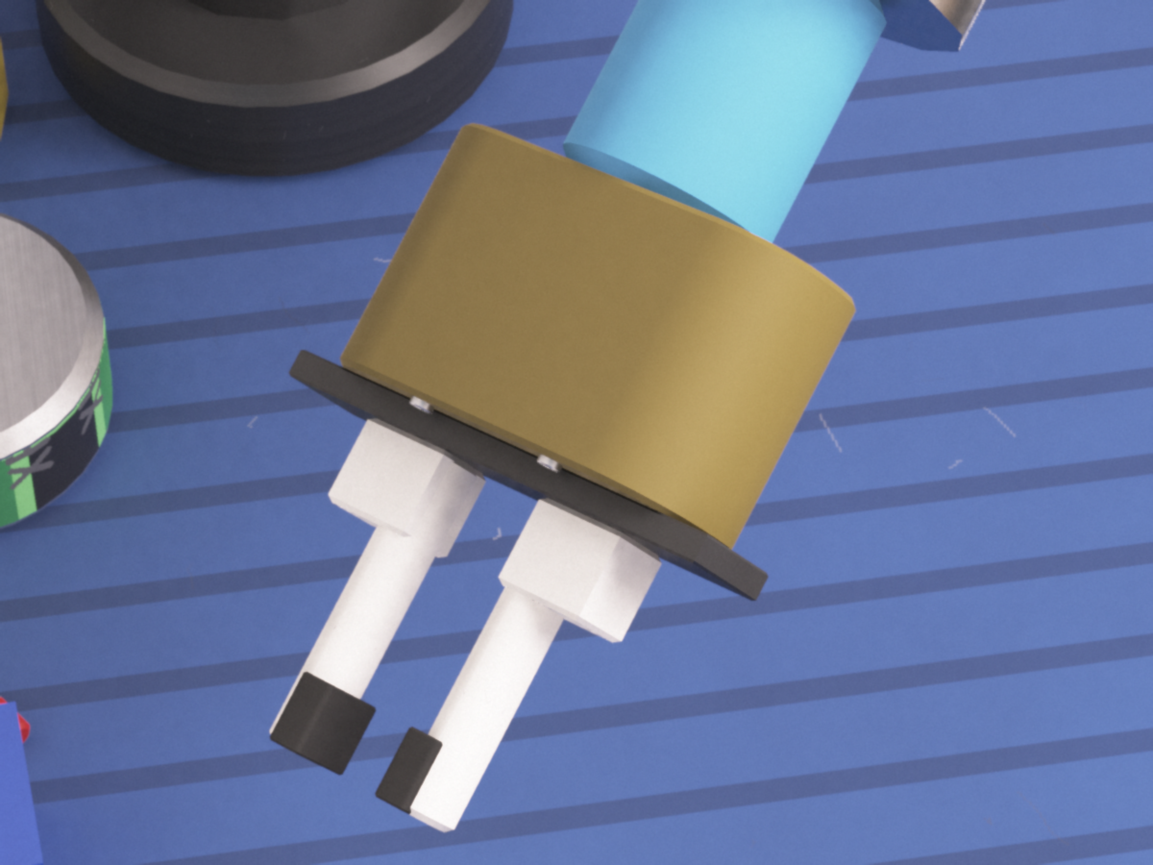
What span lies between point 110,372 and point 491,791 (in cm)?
15.1

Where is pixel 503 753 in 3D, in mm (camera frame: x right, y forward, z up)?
(-17, 1049, -76)

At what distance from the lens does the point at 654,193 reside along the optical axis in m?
0.83

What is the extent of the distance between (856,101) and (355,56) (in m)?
0.14

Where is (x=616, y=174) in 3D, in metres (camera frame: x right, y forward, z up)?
(0.008, 0.838, 0.049)

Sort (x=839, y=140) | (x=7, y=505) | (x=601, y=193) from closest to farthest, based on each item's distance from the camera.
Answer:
(x=601, y=193) < (x=7, y=505) < (x=839, y=140)

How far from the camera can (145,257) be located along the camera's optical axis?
1142 mm

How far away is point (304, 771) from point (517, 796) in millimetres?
51

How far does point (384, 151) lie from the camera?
1158 mm

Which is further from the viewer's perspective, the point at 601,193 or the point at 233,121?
the point at 233,121

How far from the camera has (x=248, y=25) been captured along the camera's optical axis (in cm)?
114.5

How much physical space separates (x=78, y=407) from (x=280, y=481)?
0.06 m

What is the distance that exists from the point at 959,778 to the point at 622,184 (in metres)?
0.26

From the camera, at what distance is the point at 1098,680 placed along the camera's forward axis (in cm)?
106.3

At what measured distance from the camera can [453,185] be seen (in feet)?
2.81

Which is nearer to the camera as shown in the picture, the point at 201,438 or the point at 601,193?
the point at 601,193

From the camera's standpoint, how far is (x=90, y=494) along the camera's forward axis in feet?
3.59

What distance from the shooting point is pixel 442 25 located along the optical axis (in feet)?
3.76

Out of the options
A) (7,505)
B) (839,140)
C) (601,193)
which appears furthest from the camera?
(839,140)

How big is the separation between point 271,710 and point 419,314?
0.750ft

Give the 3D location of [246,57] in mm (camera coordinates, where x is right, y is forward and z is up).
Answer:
(-85, 1138, 96)

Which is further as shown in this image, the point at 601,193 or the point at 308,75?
the point at 308,75

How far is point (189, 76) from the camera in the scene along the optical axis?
1.13 metres
